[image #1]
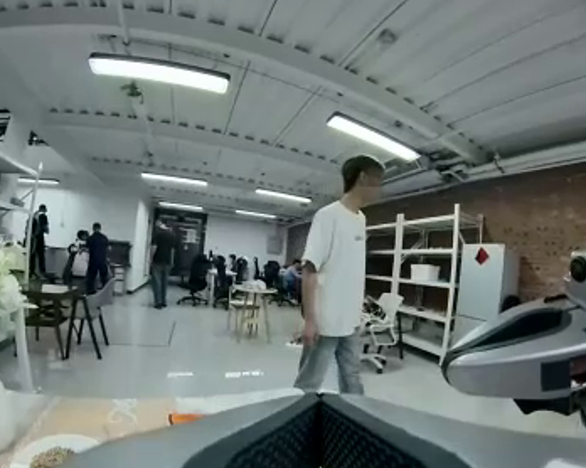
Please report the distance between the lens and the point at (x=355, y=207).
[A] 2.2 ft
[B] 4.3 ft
B
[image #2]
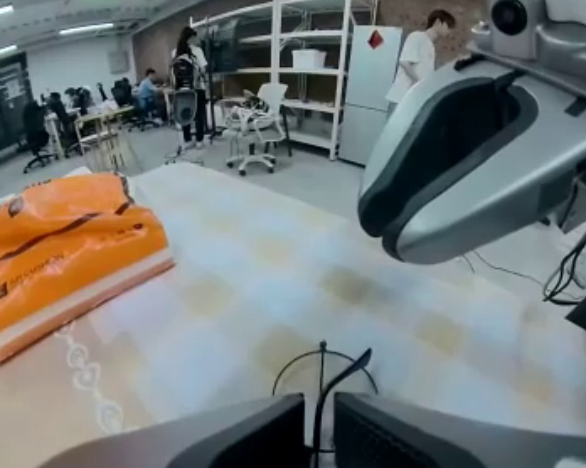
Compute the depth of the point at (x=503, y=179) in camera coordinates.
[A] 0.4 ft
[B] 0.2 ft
B
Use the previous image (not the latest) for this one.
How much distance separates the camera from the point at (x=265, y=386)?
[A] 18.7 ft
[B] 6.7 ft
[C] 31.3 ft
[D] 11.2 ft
B
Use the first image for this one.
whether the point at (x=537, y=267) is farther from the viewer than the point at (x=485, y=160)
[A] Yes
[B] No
B
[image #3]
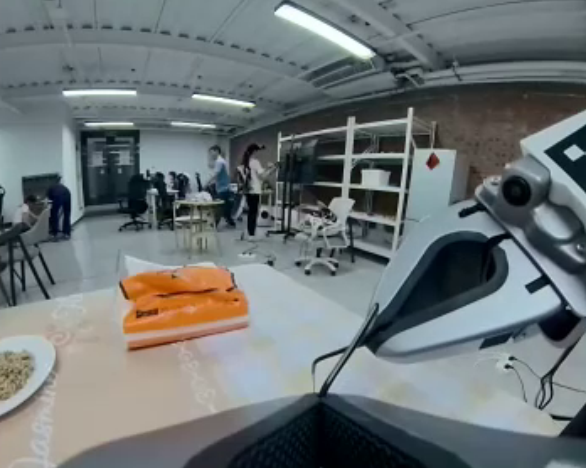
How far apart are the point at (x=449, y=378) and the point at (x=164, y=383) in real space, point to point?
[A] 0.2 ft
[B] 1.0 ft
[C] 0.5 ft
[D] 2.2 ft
B
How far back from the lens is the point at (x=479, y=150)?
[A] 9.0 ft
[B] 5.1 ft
A
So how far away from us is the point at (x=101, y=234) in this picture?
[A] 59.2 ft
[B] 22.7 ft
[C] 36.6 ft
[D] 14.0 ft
D
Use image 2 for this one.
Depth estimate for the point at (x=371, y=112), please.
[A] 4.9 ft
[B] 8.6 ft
B
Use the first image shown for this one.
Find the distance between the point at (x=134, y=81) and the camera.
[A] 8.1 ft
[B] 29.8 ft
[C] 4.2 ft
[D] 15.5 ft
A
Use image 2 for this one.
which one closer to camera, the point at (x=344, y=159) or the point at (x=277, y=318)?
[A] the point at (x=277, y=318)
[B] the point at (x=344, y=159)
A
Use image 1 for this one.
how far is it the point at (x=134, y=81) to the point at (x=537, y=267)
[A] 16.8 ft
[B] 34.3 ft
A
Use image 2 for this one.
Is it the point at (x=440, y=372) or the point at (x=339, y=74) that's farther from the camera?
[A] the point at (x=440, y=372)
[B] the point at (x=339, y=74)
B
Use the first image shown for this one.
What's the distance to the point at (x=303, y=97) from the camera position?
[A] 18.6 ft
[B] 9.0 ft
B
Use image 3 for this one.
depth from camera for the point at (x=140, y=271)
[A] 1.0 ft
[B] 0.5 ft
A
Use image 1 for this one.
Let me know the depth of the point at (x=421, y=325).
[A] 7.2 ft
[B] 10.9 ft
B
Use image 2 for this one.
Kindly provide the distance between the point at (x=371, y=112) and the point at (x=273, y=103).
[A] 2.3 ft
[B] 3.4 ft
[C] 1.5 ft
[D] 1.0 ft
B
